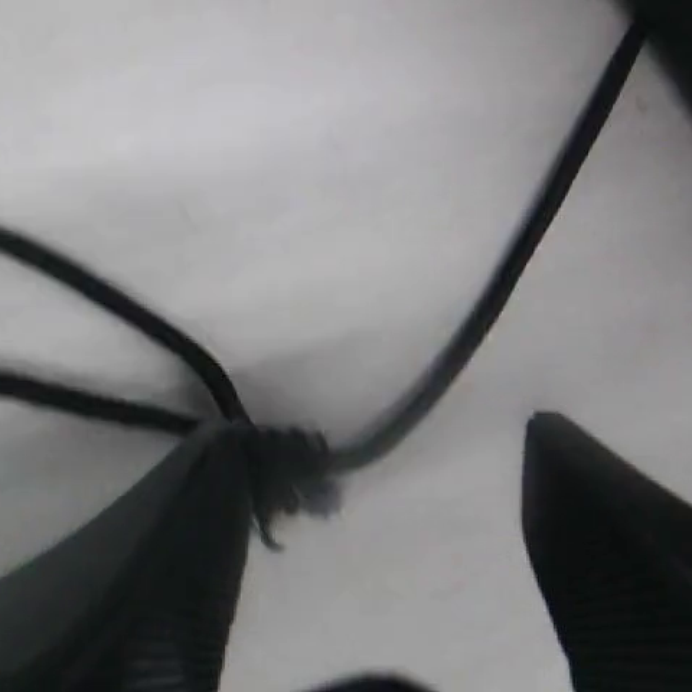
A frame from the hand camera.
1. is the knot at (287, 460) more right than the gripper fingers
no
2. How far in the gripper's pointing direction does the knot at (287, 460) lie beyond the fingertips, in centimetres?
9
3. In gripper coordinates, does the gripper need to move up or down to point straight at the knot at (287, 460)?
down
